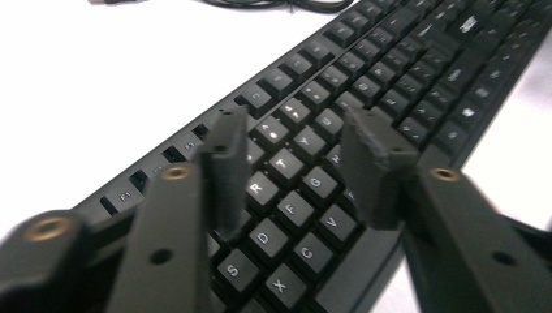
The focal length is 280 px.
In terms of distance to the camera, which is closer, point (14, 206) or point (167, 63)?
point (14, 206)

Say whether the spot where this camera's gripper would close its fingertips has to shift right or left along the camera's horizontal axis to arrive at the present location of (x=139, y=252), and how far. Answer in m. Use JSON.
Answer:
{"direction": "left", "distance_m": 0.031}

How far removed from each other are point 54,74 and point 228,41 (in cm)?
11.8

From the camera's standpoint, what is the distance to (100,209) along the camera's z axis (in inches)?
5.03

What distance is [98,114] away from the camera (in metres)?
0.17

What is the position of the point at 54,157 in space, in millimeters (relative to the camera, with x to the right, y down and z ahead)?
(-123, 0, 156)

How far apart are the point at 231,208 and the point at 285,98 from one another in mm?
97

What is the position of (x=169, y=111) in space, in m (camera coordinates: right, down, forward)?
(-0.067, -0.028, 0.178)

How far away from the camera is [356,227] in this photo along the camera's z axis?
137mm

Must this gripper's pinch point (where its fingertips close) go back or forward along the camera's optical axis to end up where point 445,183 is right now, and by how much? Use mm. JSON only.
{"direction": "back", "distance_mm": 34}

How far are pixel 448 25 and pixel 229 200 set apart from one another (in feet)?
0.76

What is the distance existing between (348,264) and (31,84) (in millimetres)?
215

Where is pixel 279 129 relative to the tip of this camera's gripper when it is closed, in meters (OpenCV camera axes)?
(-0.003, -0.010, 0.046)

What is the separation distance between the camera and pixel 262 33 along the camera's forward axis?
0.22 metres

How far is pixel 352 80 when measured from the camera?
181 millimetres

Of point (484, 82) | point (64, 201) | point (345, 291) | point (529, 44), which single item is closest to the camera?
point (345, 291)

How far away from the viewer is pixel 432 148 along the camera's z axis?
162mm

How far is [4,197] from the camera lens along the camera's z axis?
0.14 metres

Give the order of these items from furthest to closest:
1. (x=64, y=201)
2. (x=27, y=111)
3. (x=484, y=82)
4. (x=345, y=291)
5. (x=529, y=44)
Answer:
(x=529, y=44)
(x=484, y=82)
(x=27, y=111)
(x=64, y=201)
(x=345, y=291)

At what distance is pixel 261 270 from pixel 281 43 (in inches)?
6.55

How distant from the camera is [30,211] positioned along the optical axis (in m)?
0.14

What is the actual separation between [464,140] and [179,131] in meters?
0.17

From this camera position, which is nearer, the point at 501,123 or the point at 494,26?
the point at 501,123

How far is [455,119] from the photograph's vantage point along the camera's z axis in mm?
174

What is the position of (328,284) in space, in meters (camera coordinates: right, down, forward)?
(0.023, 0.056, 0.123)

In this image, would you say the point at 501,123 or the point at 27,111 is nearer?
the point at 27,111

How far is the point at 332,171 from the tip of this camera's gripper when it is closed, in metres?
0.05
